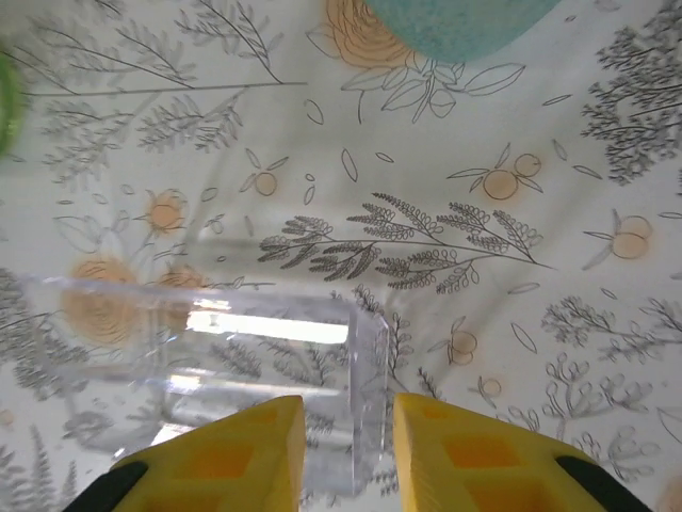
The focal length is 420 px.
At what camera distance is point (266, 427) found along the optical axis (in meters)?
0.07

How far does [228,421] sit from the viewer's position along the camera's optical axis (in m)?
0.08

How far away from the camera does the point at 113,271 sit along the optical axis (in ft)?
0.62

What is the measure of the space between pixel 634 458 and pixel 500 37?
158 millimetres

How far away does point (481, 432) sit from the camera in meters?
0.07

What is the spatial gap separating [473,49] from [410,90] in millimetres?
25

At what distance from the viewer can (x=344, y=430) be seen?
0.17 m

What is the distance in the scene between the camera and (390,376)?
0.544ft

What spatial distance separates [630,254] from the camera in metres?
0.14

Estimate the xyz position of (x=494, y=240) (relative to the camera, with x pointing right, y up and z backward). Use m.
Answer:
(0.055, 0.006, -0.152)

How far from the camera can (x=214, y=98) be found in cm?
16.8

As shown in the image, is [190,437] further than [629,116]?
No

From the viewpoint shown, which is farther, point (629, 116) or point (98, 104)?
point (98, 104)

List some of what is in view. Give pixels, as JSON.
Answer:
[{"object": "clear plastic box", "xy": [213, 357]}]

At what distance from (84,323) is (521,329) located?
0.635 ft

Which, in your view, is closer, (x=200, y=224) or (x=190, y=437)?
(x=190, y=437)

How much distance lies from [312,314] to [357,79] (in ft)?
0.30

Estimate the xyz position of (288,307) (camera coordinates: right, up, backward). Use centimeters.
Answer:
(-2.3, -2.1, -17.2)
